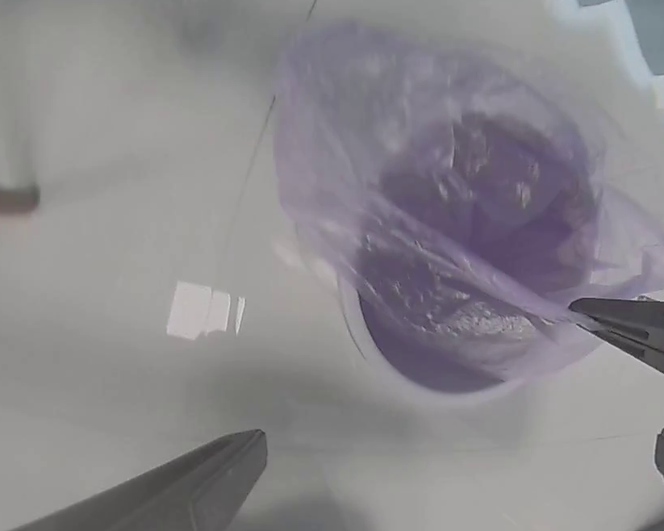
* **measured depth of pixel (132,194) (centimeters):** 42.0
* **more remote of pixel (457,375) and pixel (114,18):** pixel (114,18)
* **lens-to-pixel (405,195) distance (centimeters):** 24.8
